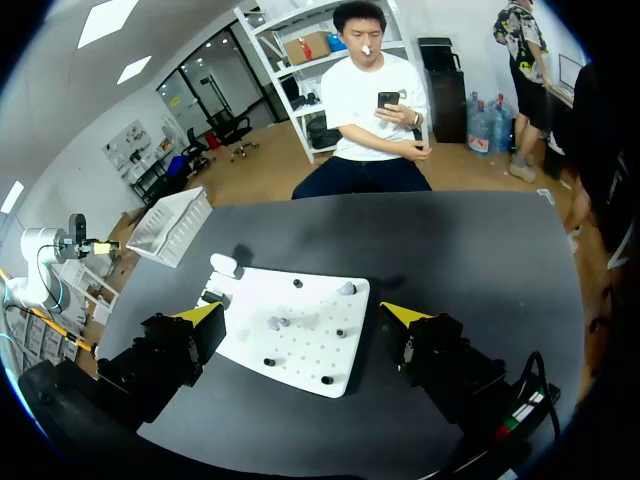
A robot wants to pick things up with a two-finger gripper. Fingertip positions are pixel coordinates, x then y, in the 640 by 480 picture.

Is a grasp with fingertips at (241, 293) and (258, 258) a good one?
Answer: No

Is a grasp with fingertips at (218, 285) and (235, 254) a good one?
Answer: Yes

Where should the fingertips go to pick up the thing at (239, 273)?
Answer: [[221, 286], [238, 255]]

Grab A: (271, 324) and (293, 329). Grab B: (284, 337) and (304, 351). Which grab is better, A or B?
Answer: A

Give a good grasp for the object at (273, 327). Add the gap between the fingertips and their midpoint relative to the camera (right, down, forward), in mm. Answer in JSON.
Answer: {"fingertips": [[276, 313], [288, 341]], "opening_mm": 46, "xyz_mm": [-35, 125, 260]}

